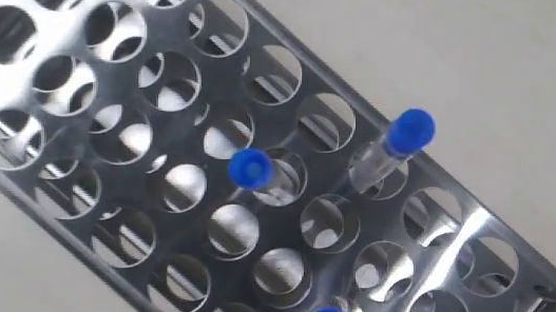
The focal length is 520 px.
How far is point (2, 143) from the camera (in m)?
0.186
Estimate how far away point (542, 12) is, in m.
0.285
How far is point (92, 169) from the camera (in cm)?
18.5
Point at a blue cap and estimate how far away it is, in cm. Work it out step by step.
Pixel: (252, 168)
Opposite edges: (229, 169), (273, 169)
Size in the image = 273 - 229 = 44 px
Real size ≈ 1.3 cm
Distance from the camera = focal length × real size / size in the image = 520 × 1.3 / 44 = 15.4 cm
